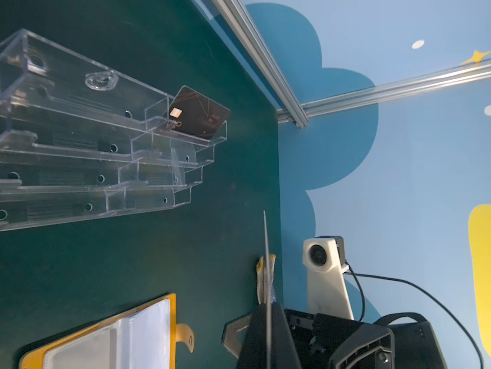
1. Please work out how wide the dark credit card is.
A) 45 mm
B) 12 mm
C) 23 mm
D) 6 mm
A
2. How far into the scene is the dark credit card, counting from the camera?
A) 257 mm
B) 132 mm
A
